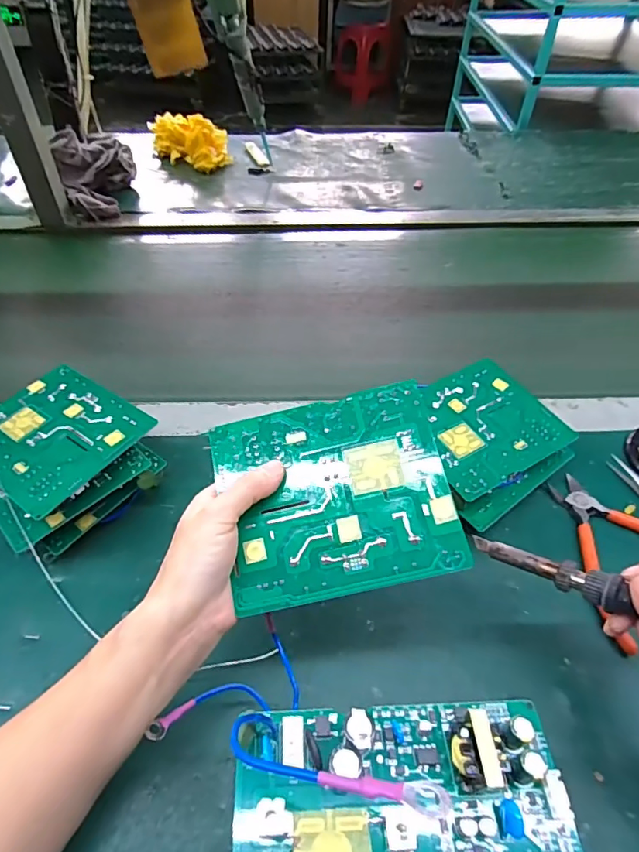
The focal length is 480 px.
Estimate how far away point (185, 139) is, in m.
0.919
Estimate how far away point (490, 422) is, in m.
0.429
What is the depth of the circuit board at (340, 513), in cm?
27.8
